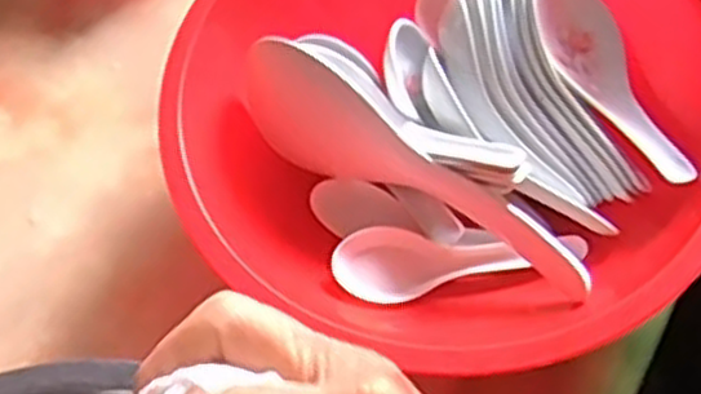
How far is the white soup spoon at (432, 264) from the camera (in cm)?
41.0
